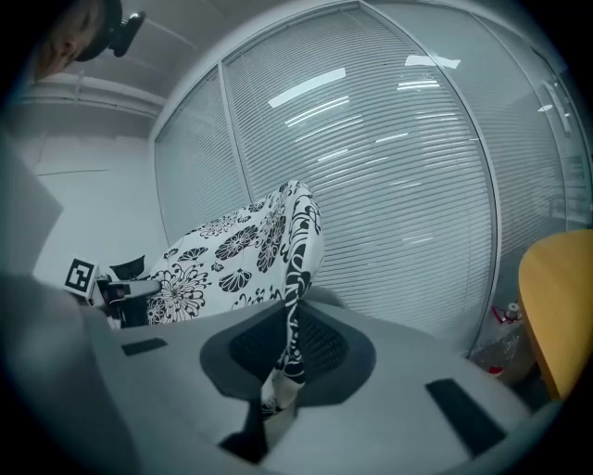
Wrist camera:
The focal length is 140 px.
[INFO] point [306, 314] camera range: 83 mm
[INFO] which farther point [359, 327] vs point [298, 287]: point [298, 287]
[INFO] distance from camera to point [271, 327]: 76 mm
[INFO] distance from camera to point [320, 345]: 70 mm
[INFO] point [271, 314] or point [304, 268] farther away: point [304, 268]
